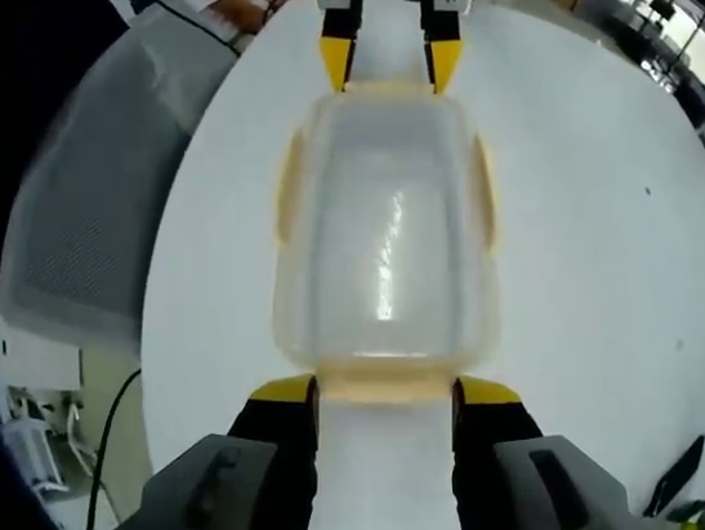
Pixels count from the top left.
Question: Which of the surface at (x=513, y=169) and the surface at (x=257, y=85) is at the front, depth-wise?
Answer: the surface at (x=513, y=169)

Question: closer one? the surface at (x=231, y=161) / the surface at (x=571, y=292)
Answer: the surface at (x=571, y=292)

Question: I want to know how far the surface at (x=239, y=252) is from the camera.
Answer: approx. 0.214 meters

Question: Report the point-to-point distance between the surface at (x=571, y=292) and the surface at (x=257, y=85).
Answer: approx. 0.406 meters

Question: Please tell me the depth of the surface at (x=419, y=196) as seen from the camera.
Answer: approx. 0.196 meters

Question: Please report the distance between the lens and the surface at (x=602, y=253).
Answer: approx. 0.175 meters

